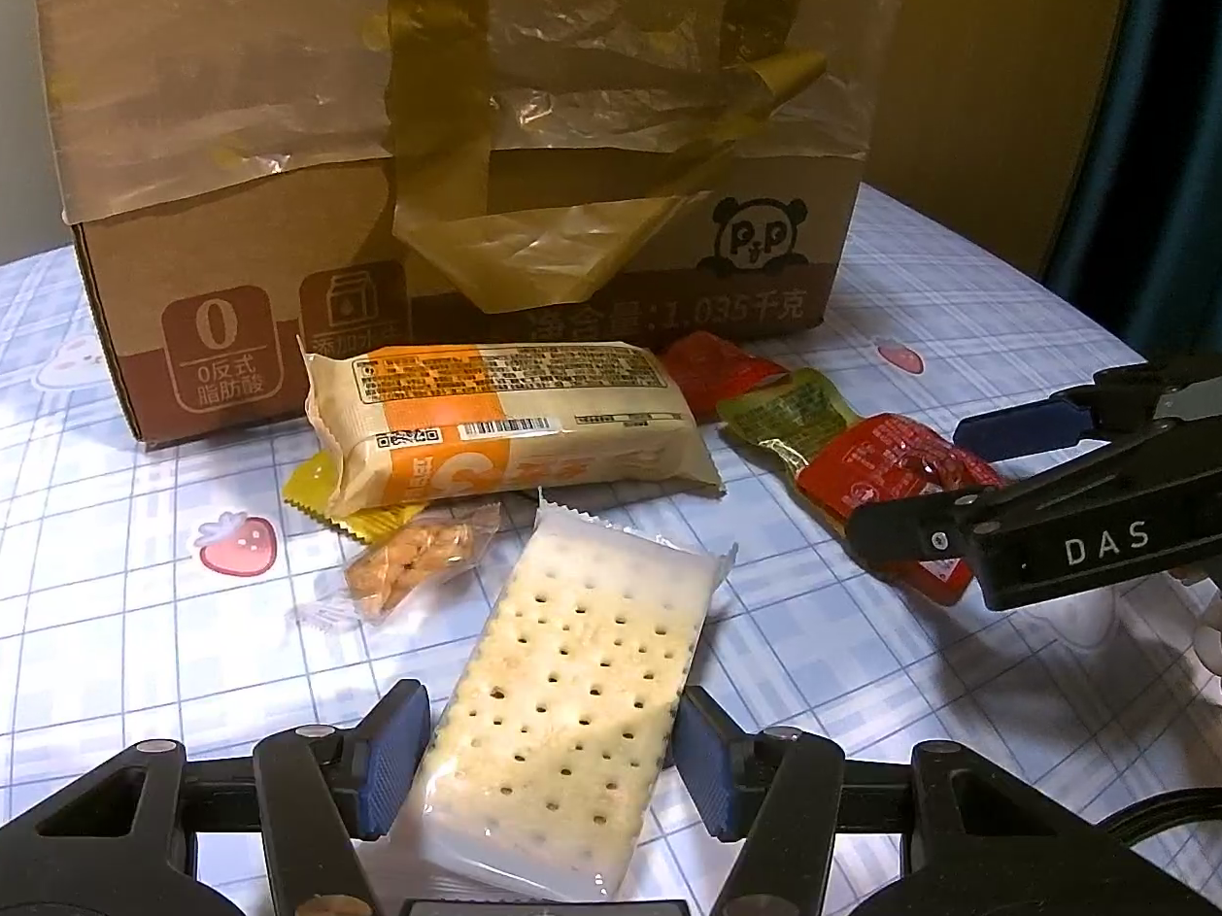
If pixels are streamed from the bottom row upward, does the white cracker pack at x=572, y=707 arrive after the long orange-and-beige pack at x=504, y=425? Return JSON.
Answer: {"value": "no"}
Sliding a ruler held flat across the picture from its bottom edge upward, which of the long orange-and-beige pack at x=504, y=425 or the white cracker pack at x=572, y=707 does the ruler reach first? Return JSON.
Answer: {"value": "the white cracker pack"}
